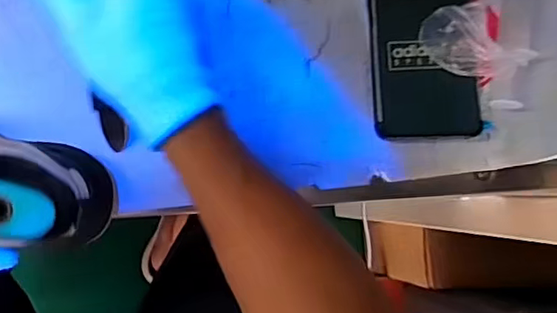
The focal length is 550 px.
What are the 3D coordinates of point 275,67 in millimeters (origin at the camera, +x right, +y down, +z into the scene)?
(-5, -73, 448)

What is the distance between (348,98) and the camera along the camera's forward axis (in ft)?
1.499

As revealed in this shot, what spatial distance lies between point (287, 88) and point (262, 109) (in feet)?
0.088

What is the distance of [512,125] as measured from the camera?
462 millimetres

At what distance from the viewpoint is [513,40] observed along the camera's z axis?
44.8cm

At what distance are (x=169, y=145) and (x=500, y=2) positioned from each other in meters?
0.280

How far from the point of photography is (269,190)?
352mm

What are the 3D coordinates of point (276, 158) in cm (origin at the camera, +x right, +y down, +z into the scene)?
(-0.4, 0.1, 44.8)

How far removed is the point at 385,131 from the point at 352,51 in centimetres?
6.9

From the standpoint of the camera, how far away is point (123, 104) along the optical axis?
0.328 metres

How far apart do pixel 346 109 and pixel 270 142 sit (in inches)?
2.59

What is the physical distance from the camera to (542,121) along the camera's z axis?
44.6 centimetres

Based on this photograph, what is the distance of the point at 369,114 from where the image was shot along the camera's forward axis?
1.495 ft

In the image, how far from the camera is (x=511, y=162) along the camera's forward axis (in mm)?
462

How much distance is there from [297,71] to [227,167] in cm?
14.3

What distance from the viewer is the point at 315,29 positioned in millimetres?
454

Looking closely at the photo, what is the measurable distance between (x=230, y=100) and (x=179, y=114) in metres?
0.116

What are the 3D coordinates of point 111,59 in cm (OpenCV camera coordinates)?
(-10.2, -6.0, 31.9)
